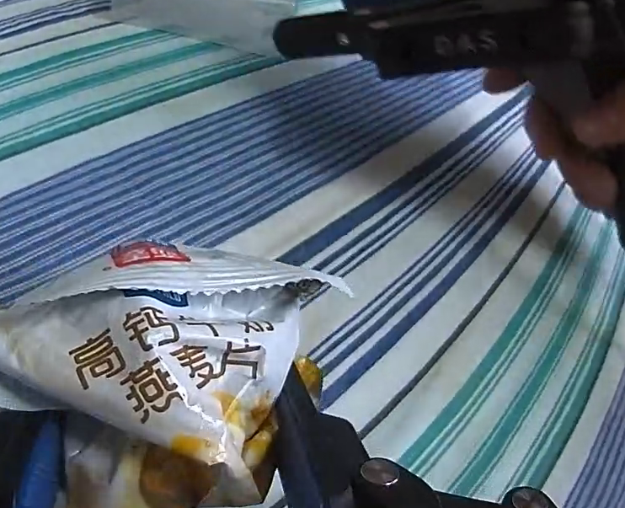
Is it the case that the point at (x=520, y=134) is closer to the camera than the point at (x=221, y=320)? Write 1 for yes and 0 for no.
0
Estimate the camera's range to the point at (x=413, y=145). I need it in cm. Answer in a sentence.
Measured from the camera, the point at (x=413, y=145) is 22.3 centimeters away.
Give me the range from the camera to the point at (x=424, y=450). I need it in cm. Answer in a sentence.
From where the picture was taken, the point at (x=424, y=450) is about 14.0 centimeters away.
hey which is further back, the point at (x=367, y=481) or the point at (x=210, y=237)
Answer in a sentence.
From the camera's viewpoint, the farther of the point at (x=367, y=481) and the point at (x=210, y=237) is the point at (x=210, y=237).
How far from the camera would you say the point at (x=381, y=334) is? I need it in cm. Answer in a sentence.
By my estimate, the point at (x=381, y=334) is 15.7 centimeters from the camera.
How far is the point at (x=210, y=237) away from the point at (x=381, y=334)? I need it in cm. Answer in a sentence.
The Euclidean distance from the point at (x=210, y=237) to the point at (x=381, y=334) measures 6.0 centimeters.
